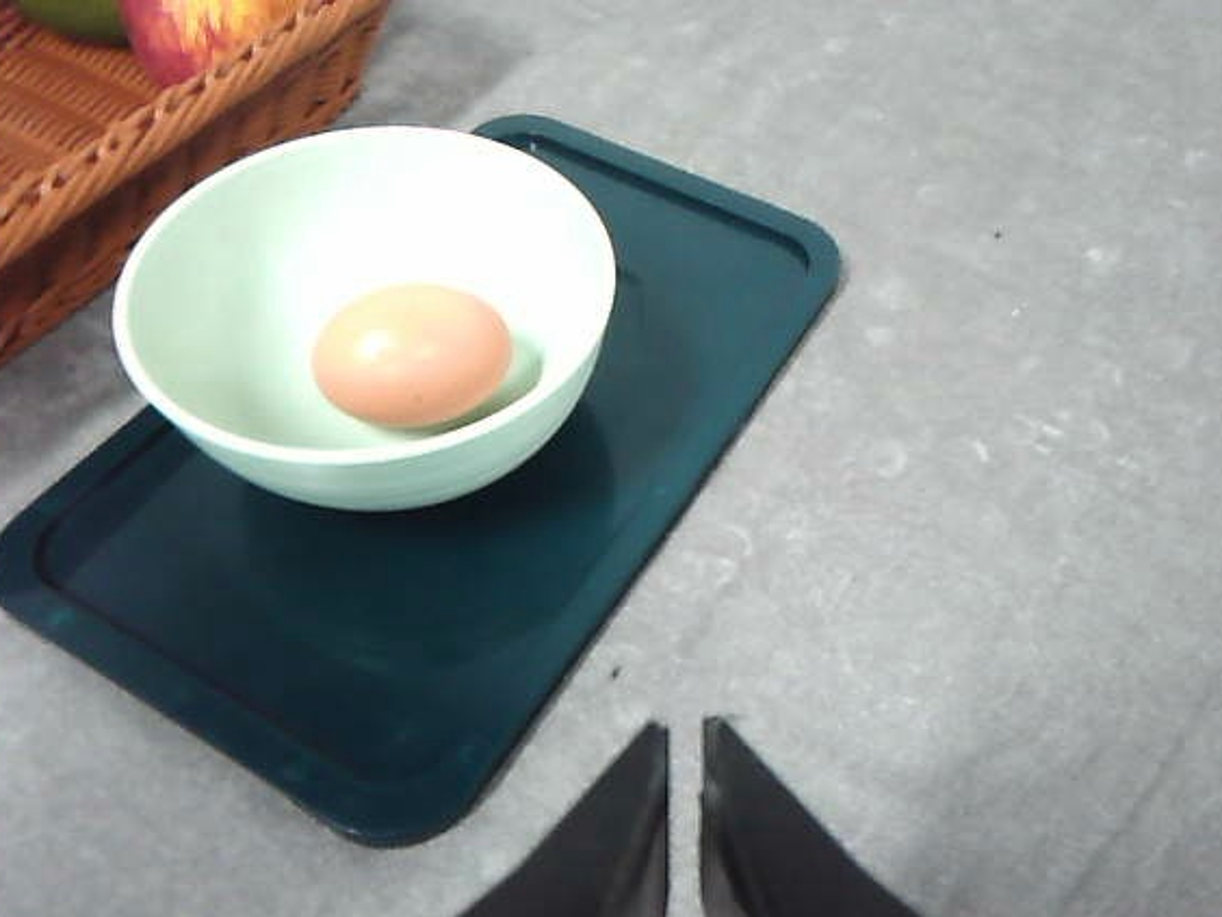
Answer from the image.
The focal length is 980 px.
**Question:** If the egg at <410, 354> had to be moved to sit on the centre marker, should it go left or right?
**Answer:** right

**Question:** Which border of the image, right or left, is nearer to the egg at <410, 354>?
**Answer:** left

